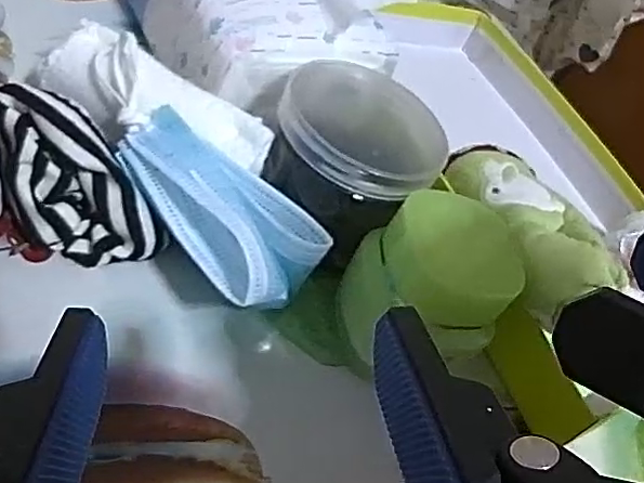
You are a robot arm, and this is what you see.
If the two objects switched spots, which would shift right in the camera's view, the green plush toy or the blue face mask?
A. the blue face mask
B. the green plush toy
A
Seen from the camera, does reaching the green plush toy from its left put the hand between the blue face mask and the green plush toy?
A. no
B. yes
B
